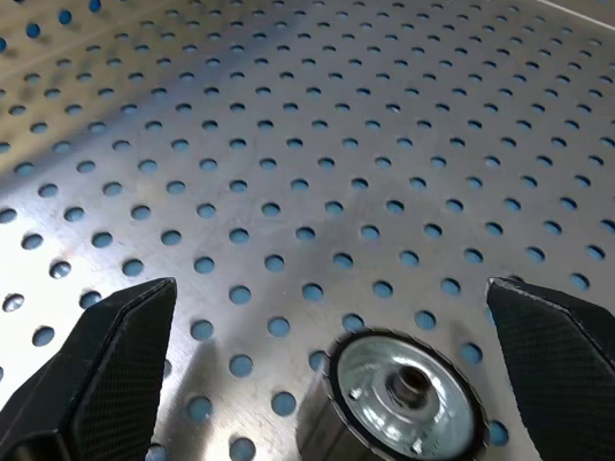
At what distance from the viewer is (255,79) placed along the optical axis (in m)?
0.197

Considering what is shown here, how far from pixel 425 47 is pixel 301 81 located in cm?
7.1

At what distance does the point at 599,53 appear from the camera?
0.239 meters

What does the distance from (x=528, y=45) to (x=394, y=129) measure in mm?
107

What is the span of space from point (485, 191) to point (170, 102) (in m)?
0.127

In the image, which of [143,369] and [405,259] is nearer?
[143,369]

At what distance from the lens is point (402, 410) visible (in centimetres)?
8.6

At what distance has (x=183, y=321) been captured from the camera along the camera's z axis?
0.411 feet

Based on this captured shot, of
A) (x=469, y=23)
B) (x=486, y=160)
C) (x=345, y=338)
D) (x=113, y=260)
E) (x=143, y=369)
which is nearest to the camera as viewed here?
(x=143, y=369)

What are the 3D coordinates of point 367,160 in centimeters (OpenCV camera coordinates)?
(2.2, -2.6, 17.4)

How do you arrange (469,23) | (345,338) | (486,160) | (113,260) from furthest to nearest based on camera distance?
1. (469,23)
2. (486,160)
3. (113,260)
4. (345,338)

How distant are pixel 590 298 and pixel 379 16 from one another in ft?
0.571

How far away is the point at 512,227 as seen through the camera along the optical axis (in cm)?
16.1

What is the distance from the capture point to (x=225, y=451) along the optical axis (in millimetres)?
106

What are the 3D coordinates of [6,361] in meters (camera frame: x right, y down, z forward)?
(-0.080, 0.035, 0.112)

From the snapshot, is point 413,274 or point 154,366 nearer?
point 154,366

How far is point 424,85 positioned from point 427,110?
0.059 feet

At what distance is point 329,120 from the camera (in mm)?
185

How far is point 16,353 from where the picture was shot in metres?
0.113

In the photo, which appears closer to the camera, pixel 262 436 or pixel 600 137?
pixel 262 436

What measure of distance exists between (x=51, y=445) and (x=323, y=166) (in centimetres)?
13.5

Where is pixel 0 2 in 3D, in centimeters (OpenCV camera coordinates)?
(-11.4, -8.5, 16.2)

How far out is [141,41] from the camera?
204 mm
